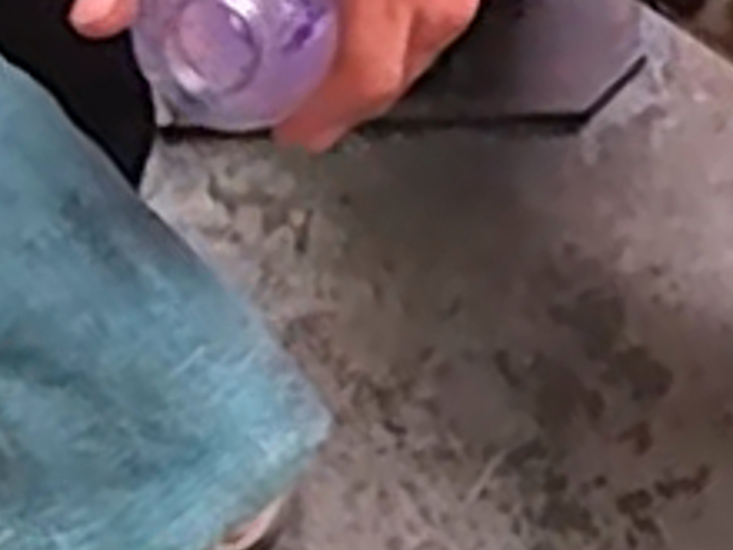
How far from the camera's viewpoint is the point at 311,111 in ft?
1.418

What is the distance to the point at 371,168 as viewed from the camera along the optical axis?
4.579ft

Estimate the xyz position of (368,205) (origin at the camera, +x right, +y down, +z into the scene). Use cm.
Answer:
(0.1, -5.2, 139.2)

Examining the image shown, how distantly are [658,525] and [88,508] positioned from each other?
89.4 cm

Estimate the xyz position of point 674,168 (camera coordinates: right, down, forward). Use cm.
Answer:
(23.2, -8.0, 140.2)

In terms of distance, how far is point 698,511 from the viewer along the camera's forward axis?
1.317 meters

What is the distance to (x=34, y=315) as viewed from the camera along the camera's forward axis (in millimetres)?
463

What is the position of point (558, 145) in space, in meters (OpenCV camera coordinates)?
(0.145, -0.098, 1.409)

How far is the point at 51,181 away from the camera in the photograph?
1.547 ft

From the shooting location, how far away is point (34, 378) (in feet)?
1.527

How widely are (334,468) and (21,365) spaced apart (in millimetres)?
897

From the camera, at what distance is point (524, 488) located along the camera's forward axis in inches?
52.56

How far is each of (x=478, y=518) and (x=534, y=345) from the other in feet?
0.431

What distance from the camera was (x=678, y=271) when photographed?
1.375 m

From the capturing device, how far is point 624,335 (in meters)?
1.362
